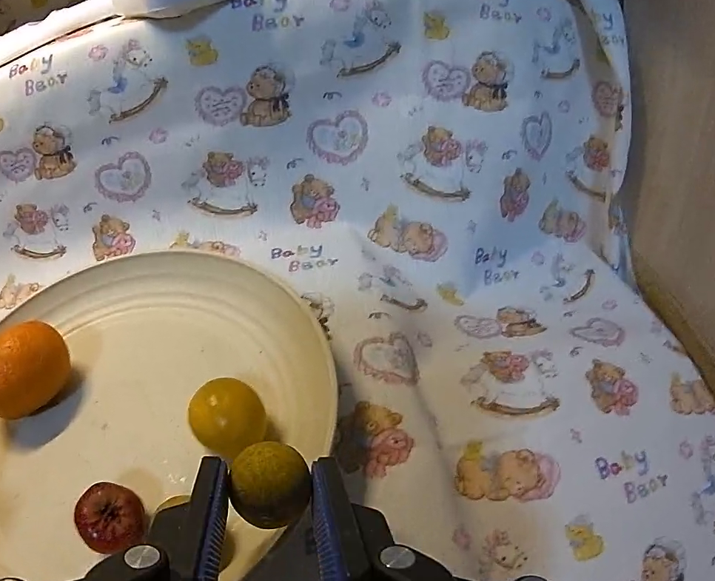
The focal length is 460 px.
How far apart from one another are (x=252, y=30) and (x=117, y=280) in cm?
15.6

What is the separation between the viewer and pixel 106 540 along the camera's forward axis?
0.115m

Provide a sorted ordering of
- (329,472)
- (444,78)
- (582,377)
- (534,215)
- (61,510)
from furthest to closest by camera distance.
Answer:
(534,215)
(444,78)
(582,377)
(61,510)
(329,472)

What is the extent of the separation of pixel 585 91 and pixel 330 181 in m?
0.193

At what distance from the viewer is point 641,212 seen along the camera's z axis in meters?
0.267

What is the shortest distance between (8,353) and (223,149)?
165mm

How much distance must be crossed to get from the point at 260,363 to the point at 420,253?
136 millimetres

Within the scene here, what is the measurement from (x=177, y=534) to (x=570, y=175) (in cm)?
32.0

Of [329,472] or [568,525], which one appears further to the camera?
[568,525]

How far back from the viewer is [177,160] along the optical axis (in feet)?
0.818

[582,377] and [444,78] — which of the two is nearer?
[582,377]

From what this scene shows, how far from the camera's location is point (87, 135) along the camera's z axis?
0.222 m

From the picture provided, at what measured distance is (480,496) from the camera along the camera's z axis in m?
0.162

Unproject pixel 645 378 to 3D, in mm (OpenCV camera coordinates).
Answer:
(156, 39, 204)

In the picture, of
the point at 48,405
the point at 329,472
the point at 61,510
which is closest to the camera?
the point at 329,472

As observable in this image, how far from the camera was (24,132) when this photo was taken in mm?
204

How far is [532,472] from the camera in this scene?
169mm

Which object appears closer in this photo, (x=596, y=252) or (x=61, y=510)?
(x=61, y=510)

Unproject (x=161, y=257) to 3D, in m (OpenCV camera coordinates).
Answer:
(-0.101, -0.019, 0.222)

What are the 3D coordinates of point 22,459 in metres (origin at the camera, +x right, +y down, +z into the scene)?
(-0.151, 0.074, 0.154)

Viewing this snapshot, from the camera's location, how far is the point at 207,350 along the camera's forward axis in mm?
199

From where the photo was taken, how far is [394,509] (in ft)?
0.484

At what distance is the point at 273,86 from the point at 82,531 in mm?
236
